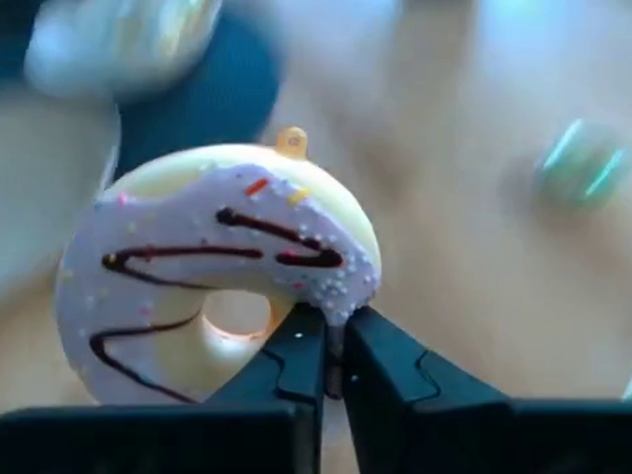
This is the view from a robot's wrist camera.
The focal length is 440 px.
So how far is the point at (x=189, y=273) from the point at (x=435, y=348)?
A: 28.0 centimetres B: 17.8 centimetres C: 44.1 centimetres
B
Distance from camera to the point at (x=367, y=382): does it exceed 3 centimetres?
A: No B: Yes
B
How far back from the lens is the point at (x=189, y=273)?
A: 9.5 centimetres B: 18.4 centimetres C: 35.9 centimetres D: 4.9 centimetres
A
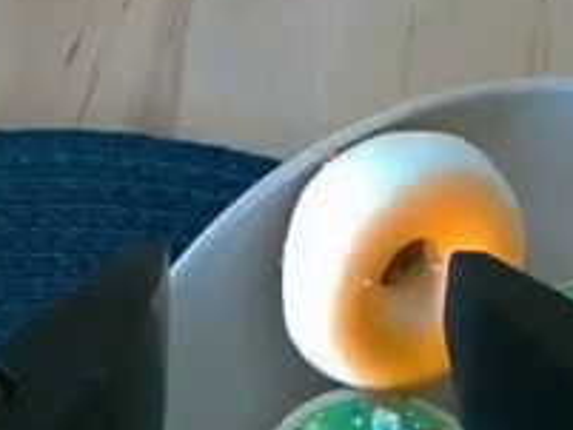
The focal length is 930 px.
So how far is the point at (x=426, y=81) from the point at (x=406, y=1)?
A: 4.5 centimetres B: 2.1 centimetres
B
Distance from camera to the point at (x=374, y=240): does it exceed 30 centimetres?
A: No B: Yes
A
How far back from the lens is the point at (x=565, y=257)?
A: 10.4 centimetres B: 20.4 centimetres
B
